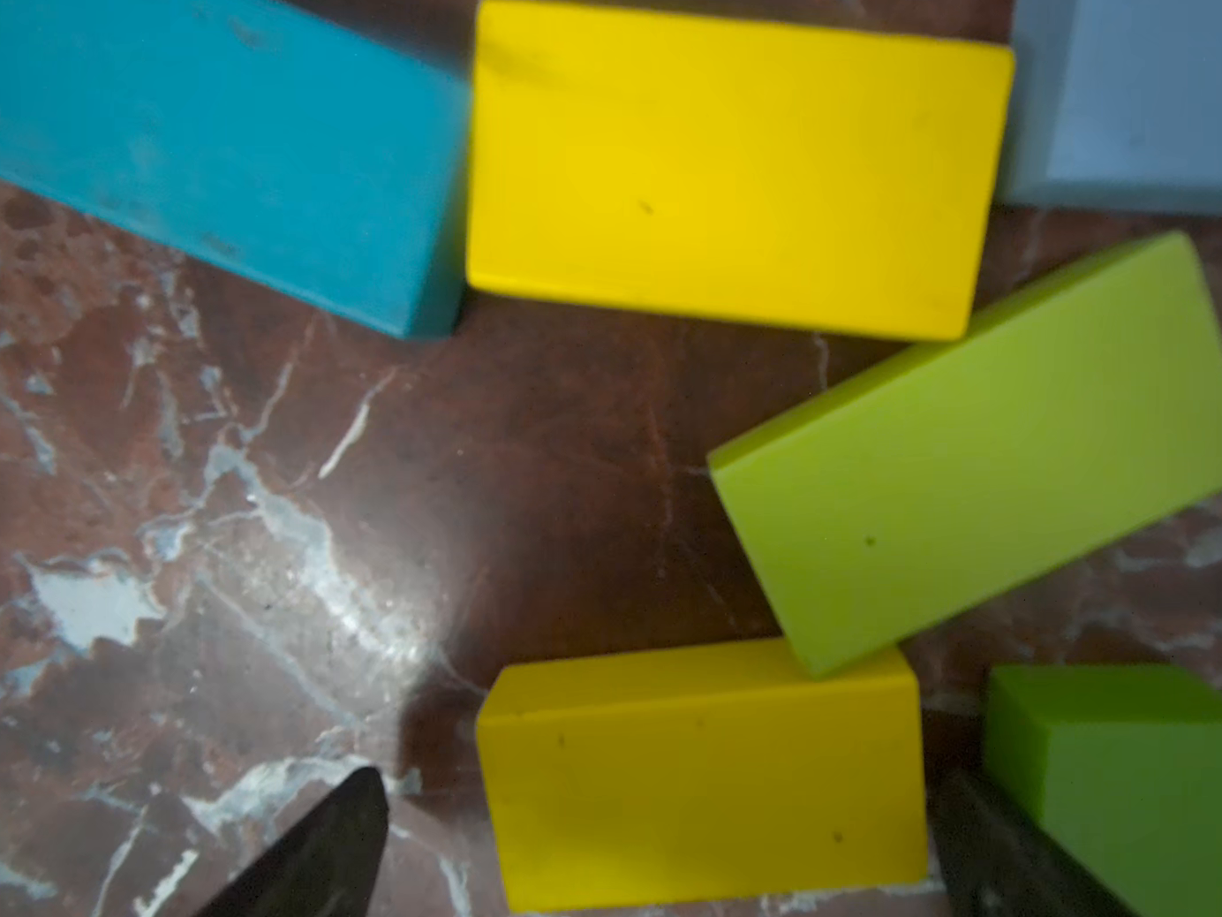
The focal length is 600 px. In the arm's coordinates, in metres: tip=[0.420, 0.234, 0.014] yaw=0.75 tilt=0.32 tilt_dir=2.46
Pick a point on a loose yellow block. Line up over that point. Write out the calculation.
Loose yellow block: pixel (704, 837)
Spot straight below the gripper: (663, 792)
Offset right in the image ≈ 0.007 m
Offset up in the image ≈ 0.002 m
Image right, in the arm's axes = (cos(yaw), sin(yaw)) = (cos(0.75), sin(0.75)) = (0.732, 0.682)
Image up, in the arm's axes = (-sin(yaw), cos(yaw)) = (-0.682, 0.732)
Move = offset right × image right + offset up × image up = 0.007 × (0.732, 0.682) + 0.002 × (-0.682, 0.732) = (0.004, 0.006) m
Goal = tip + move = (0.420, 0.234) + (0.004, 0.006) = (0.424, 0.240) m
Length of the move = √(0.004² + 0.006²) = 0.007 m
Lined up to begin with (within 0.02 m)? 0.007 < 0.02, so yes
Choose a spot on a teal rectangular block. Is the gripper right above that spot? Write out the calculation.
Teal rectangular block: pixel (199, 121)
Spot straight below the gripper: (663, 792)
Offset right in the image ≈ -0.055 m
Offset up in the image ≈ 0.089 m
Image right, in the arm's axes = (cos(yaw), sin(yaw)) = (cos(0.75), sin(0.75)) = (0.732, 0.682)
Image up, in the arm's axes = (-sin(yaw), cos(yaw)) = (-0.682, 0.732)
Move = offset right × image right + offset up × image up = -0.055 × (0.732, 0.682) + 0.089 × (-0.682, 0.732) = (-0.101, 0.028) m
Goal = tip + move = (0.420, 0.234) + (-0.101, 0.028) = (0.319, 0.262) m
Length of the move = √((-0.101)² + 0.028²) = 0.105 m
Lined up (within 0.02 m)? 0.105 ≥ 0.02, so no
